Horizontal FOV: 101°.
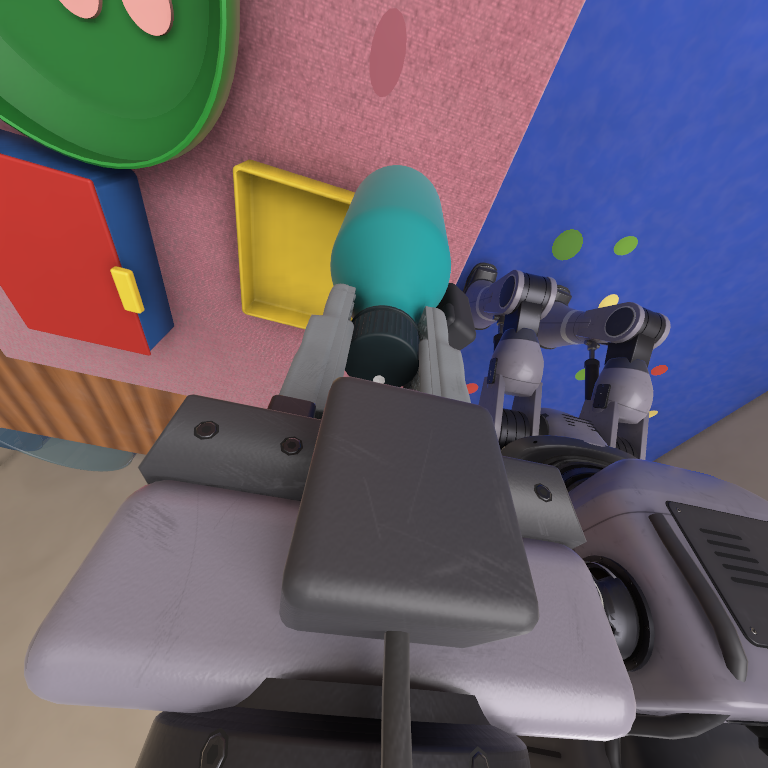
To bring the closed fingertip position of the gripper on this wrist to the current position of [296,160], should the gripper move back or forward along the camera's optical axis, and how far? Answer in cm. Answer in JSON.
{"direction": "forward", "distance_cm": 14.5}

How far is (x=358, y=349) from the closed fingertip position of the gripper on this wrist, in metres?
0.039

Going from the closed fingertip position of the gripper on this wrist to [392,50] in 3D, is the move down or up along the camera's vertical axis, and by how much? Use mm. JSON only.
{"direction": "up", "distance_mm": 230}

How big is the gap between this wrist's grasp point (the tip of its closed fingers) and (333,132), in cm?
23.9

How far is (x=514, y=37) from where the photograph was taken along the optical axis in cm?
23.6

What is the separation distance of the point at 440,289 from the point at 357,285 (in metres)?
0.048

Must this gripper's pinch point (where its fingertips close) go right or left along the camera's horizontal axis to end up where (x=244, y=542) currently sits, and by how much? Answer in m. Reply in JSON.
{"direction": "left", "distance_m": 0.023}

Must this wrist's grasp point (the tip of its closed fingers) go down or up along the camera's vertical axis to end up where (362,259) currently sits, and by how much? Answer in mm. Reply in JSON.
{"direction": "up", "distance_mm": 28}

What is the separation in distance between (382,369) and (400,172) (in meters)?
0.150

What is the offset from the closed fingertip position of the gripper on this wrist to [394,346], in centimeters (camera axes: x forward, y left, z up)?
(-3.5, -0.4, -1.7)

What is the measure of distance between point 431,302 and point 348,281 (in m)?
0.044

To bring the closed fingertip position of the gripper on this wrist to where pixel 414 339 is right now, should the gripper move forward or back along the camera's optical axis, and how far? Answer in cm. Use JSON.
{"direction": "back", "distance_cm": 3.0}

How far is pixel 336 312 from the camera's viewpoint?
0.124 m

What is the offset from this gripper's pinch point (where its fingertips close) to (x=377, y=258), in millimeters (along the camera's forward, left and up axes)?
(-9, 3, 27)

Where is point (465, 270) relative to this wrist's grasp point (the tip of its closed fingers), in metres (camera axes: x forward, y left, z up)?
(1.001, -0.301, 0.388)

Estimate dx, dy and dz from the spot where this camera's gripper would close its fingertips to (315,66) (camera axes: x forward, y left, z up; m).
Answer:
(0.099, 0.056, 0.227)

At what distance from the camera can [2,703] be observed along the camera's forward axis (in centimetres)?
135.3

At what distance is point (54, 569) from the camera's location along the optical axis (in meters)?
1.688

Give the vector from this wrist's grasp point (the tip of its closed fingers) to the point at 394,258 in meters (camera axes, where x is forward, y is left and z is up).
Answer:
(-0.010, -0.005, 0.027)

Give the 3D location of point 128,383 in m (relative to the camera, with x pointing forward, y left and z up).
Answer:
(0.545, 0.445, 0.001)
